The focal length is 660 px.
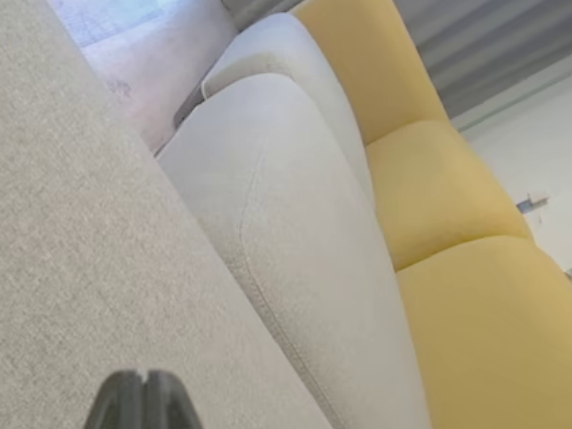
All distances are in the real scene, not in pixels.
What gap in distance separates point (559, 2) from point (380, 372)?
3.243m

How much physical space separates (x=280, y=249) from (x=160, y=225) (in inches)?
14.36

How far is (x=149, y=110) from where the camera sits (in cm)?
171.1

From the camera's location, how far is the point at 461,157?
7.474 ft

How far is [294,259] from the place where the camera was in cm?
72.0

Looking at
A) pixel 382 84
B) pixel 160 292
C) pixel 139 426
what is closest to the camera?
pixel 139 426

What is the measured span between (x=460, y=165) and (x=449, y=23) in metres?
1.650

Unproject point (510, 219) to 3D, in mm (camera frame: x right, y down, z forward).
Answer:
(550, 24, 1837)

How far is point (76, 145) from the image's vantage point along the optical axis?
0.302 meters

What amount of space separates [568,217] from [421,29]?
65.65 inches

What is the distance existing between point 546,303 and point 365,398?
2.519ft

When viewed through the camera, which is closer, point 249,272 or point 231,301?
point 231,301

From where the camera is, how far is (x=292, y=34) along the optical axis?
2.191 metres

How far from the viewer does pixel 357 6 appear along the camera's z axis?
2755 millimetres

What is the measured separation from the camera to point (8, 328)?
0.190m

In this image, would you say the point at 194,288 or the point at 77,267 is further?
the point at 194,288

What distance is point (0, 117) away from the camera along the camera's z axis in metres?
0.251

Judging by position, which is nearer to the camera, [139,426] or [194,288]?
[139,426]

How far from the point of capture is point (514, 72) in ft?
12.143

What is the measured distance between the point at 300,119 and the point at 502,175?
171.1 cm

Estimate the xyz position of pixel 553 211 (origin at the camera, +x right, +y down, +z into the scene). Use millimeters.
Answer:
(830, 7, 2344)

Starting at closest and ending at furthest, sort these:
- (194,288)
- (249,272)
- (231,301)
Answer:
1. (194,288)
2. (231,301)
3. (249,272)

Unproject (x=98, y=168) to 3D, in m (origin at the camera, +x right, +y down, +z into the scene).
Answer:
(-0.088, -0.023, 0.310)
